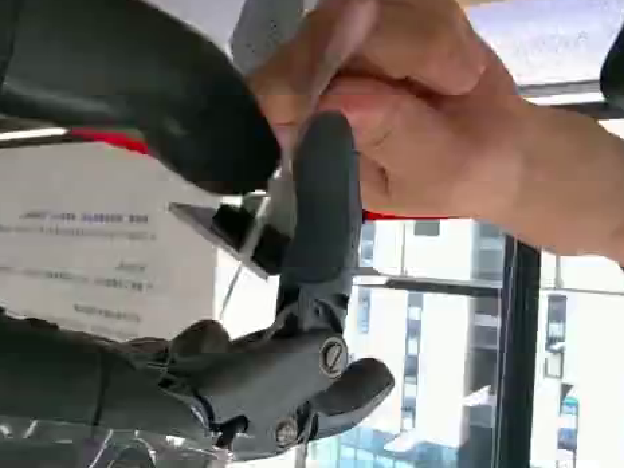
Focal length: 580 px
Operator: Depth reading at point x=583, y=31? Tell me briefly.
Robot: Point x=583, y=31 appears at a camera distance of 7.0ft.
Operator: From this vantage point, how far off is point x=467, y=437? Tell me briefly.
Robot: In this image, the depth of point x=467, y=437 is roughly 10.5ft.
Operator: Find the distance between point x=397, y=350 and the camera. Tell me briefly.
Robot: From where the picture was taken, point x=397, y=350 is about 11.3ft away.
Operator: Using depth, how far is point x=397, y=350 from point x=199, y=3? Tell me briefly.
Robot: The segment joining point x=397, y=350 and point x=199, y=3 has a length of 7.3ft.
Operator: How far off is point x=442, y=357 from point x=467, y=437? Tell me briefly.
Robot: distance from point x=467, y=437 to point x=442, y=357 is roughly 1.5ft
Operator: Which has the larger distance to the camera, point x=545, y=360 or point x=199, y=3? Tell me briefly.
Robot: Of point x=545, y=360 and point x=199, y=3, the one farther from the camera is point x=545, y=360.
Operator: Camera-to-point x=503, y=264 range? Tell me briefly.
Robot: Measured from the camera, point x=503, y=264 is 10.4ft away.
